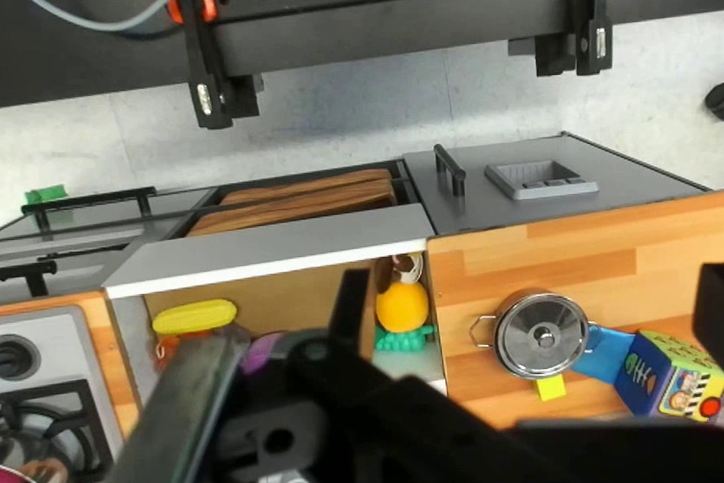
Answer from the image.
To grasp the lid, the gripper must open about 96 mm.
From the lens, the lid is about 641 mm away.
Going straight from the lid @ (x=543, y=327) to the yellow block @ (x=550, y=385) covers 80 mm.
